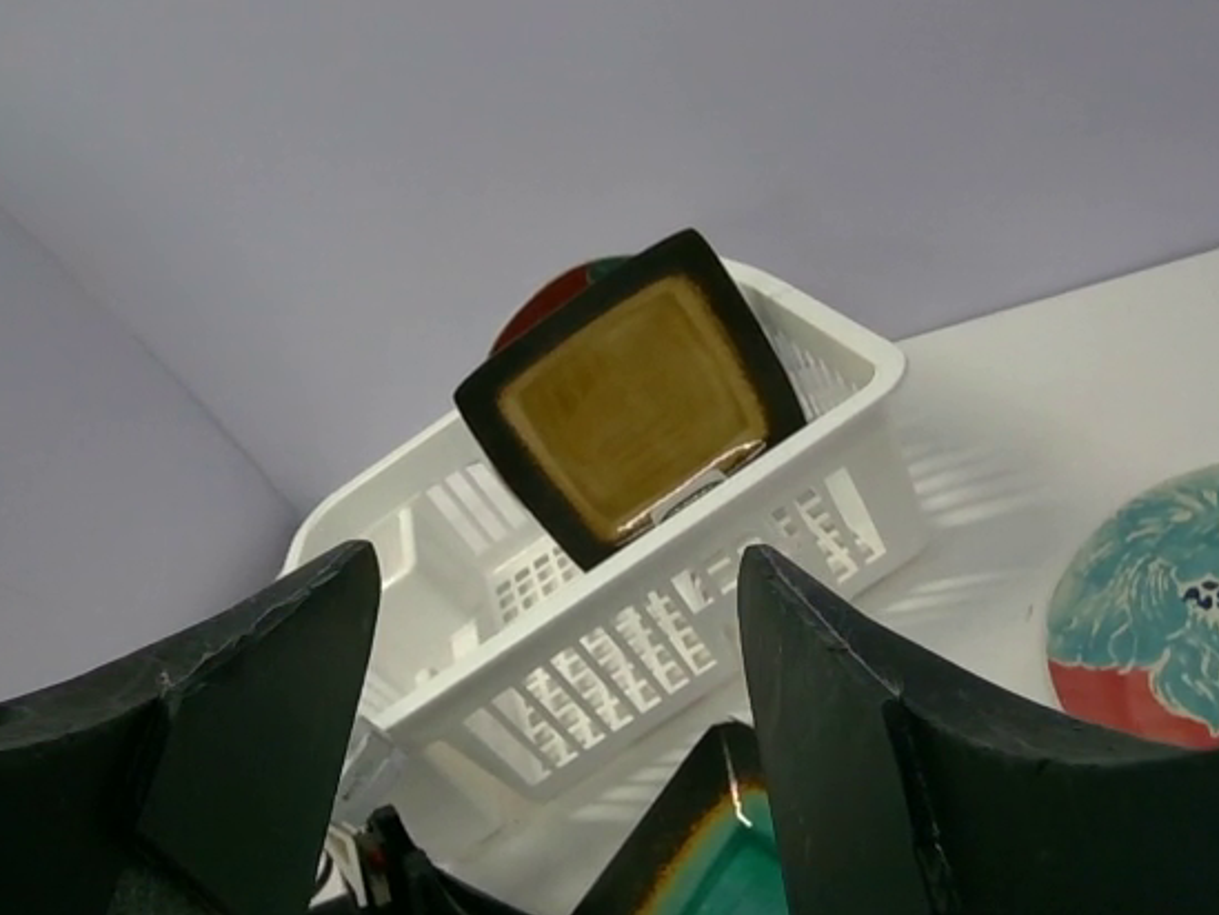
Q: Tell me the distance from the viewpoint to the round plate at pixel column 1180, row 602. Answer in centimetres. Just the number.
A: 41.3
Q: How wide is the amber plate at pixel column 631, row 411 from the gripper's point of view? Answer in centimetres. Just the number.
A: 20.0
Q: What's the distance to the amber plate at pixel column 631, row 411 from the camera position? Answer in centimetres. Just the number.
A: 59.5
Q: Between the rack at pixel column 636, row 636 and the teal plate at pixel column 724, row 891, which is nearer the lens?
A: teal plate
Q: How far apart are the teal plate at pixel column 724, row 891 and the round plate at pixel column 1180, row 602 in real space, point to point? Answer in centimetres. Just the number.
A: 26.3
